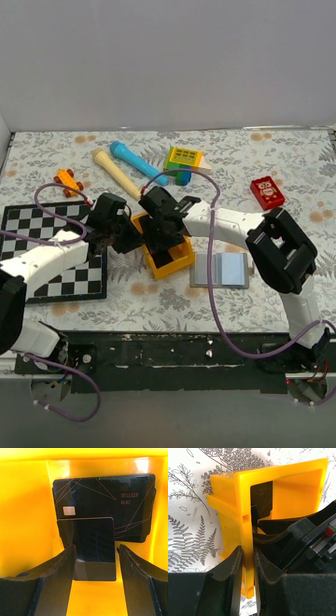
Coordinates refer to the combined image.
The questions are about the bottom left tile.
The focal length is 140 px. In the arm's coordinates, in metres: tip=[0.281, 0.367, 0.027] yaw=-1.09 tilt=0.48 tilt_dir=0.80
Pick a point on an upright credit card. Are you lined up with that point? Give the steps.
Upright credit card: at (93, 535)
Where the gripper would land: (97, 547)
Error right in the picture: about -0.004 m
Error up in the picture: about 0.013 m
Picture right, in the arm's axes = (cos(yaw), sin(yaw)) = (cos(-1.09), sin(-1.09)) = (0.462, -0.887)
Picture up, in the arm's axes = (-sin(yaw), cos(yaw)) = (0.887, 0.462)
Move = error right * picture right + error up * picture up = -0.004 * (0.462, -0.887) + 0.013 * (0.887, 0.462) = (0.010, 0.010) m
Target = tip + move = (0.281, 0.367) + (0.010, 0.010) = (0.291, 0.377) m
Length of the move = sqrt(0.010^2 + 0.010^2) = 0.014 m
Lined up (within 0.02 m)? 0.014 < 0.02, so yes
